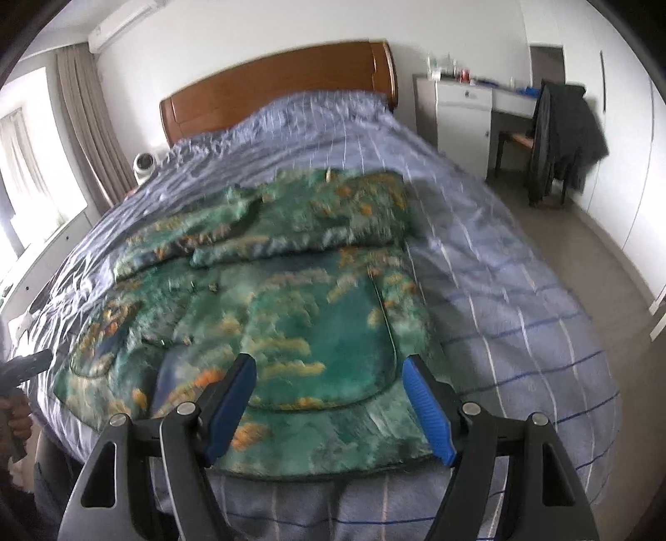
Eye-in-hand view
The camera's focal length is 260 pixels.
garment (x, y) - (291,291)
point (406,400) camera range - 162mm
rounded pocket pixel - (333,357)
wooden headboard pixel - (283,87)
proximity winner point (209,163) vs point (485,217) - Point (485,217)
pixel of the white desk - (470,116)
